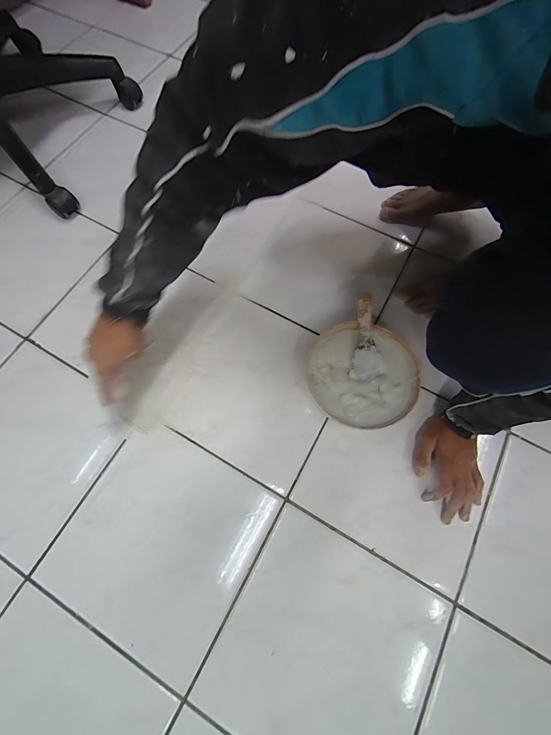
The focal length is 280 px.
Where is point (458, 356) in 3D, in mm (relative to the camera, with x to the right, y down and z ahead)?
(361, -22, 544)

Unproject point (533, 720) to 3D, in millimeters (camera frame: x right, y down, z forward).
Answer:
(360, 492, 384)

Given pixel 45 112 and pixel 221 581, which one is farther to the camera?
pixel 45 112

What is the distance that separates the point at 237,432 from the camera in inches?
19.95

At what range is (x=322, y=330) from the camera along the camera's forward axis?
1.864ft

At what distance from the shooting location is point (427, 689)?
1.339 ft

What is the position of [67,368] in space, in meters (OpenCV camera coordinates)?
(-0.411, 0.002, 0.545)

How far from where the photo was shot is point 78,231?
25.31 inches

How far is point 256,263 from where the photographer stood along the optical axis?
61.7 centimetres

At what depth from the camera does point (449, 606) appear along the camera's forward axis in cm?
43.4

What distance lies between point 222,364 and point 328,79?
0.428 m

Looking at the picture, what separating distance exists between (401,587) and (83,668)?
0.509m

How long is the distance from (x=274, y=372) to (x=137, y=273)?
291 mm

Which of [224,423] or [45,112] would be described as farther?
[45,112]

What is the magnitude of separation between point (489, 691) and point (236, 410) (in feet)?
1.890

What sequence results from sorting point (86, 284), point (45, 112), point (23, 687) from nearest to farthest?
point (23, 687), point (86, 284), point (45, 112)

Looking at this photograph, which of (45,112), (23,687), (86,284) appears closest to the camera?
(23,687)

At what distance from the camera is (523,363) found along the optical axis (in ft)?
1.590

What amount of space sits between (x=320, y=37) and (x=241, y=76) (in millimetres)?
68

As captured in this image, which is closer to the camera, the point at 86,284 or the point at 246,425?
the point at 246,425

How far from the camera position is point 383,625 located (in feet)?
1.403

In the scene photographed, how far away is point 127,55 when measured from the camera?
806 millimetres

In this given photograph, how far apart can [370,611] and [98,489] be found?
0.487 meters
